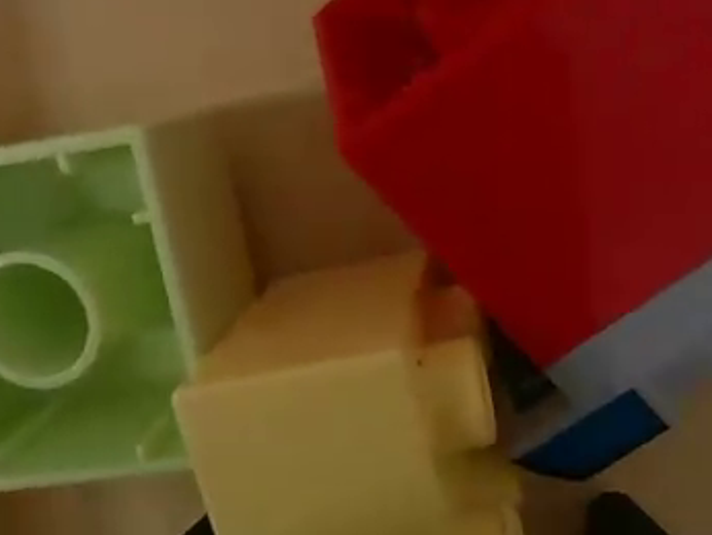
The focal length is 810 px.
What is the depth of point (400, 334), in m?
0.07
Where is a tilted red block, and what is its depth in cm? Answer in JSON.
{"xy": [626, 101], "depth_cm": 5.9}
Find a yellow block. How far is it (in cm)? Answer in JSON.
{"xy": [336, 515], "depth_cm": 6.7}
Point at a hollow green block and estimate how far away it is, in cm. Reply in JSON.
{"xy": [31, 322], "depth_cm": 8.1}
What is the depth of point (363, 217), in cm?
9.3
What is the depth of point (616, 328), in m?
0.07
